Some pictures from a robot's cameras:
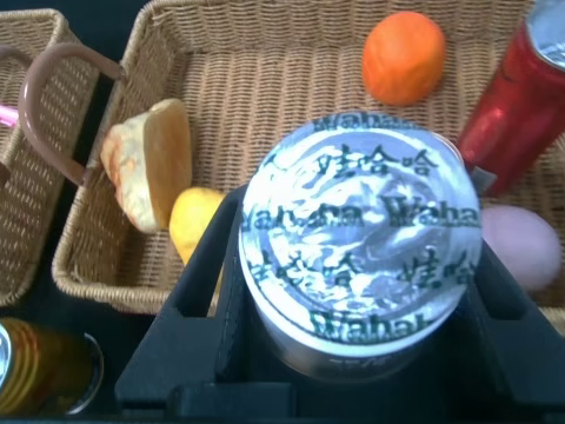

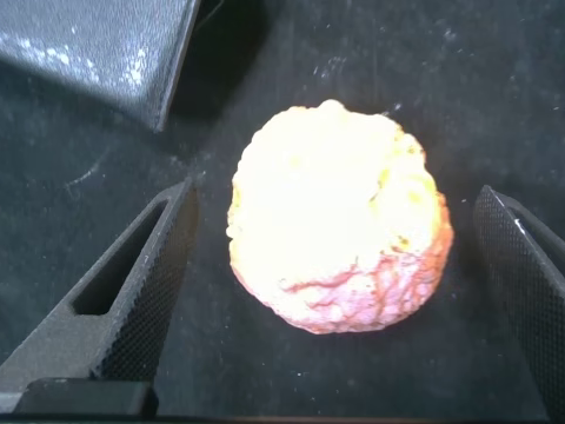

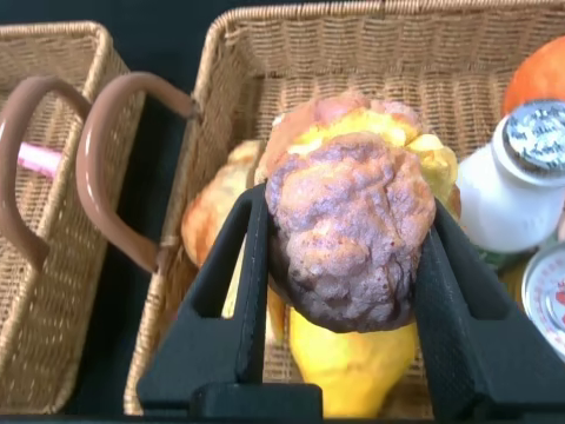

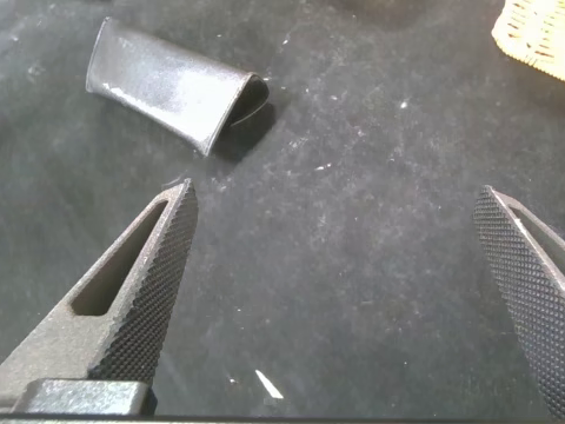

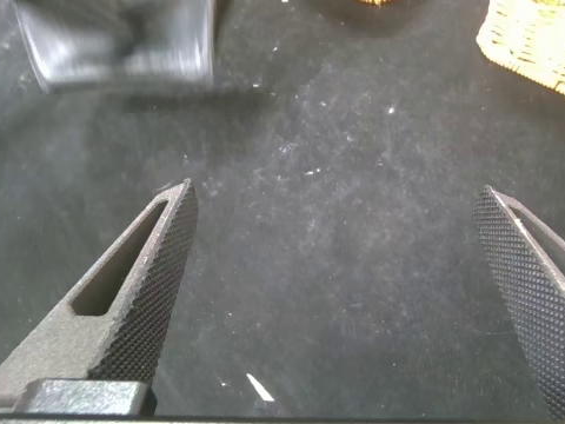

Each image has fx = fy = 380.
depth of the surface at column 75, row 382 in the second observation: 6.5 cm
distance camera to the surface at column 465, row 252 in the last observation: 22.4 cm
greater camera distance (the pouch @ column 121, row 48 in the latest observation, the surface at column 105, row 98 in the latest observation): The surface at column 105, row 98 in the latest observation
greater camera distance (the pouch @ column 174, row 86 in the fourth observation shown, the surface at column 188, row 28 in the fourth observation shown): The surface at column 188, row 28 in the fourth observation shown
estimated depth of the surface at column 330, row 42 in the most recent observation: 31.7 cm
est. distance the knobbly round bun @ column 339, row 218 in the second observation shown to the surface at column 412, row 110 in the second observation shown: 6.9 cm
